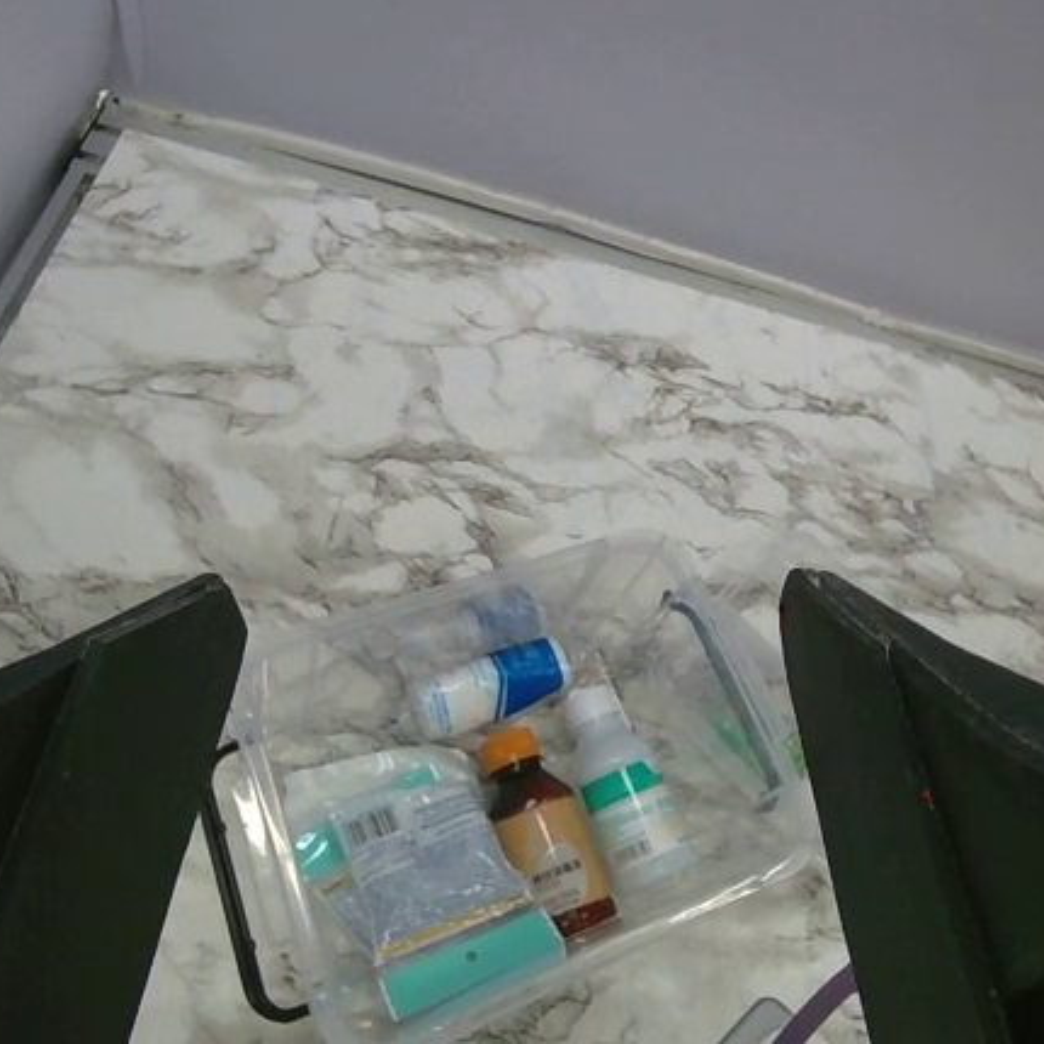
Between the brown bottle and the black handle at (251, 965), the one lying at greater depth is the brown bottle.
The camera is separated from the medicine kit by 41 cm.
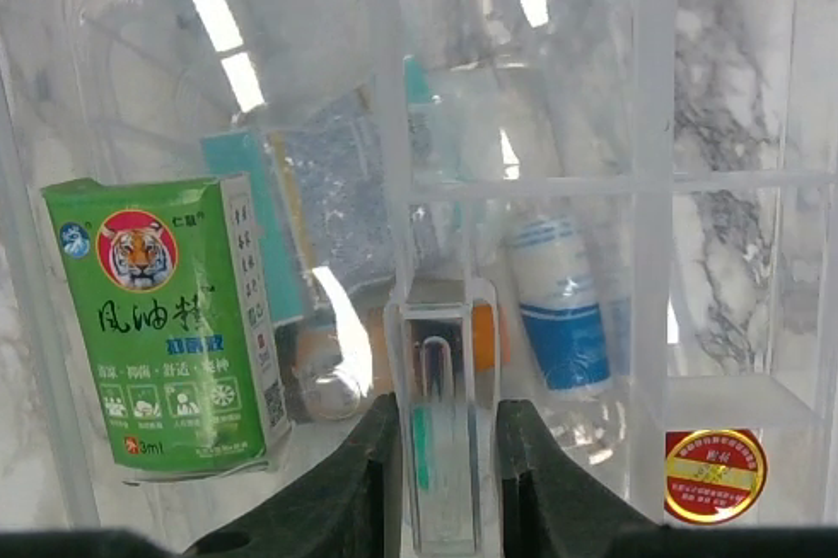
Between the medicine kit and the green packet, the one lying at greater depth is the medicine kit.
